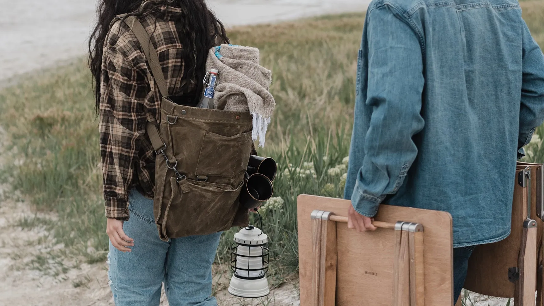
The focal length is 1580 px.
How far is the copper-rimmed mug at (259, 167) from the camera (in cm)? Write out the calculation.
Endpoints: (247, 163), (276, 171)
Real span ≈ 11.8 cm
Span in pixels = sqrt((276 - 247)^2 + (171 - 163)^2) = 30 px
Distance = focal length * real span / span in pixels = 1580 * 11.8 / 30 = 621.5 cm
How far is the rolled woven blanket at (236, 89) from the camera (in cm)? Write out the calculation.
Endpoints: (249, 47), (260, 146)
Real span ≈ 37.1 cm
Span in pixels = sqrt((260 - 249)^2 + (146 - 47)^2) = 100 px
Distance = focal length * real span / span in pixels = 1580 * 37.1 / 100 = 586.2 cm
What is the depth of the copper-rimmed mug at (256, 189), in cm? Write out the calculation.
Endpoints: (255, 173), (255, 208)
Real span ≈ 13.7 cm
Span in pixels = 208 - 173 = 35 px
Distance = focal length * real span / span in pixels = 1580 * 13.7 / 35 = 618.5 cm
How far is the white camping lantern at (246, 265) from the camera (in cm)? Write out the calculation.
Endpoints: (249, 225), (248, 297)
Real span ≈ 34.8 cm
Span in pixels = sqrt((249 - 248)^2 + (297 - 225)^2) = 72 px
Distance = focal length * real span / span in pixels = 1580 * 34.8 / 72 = 763.7 cm
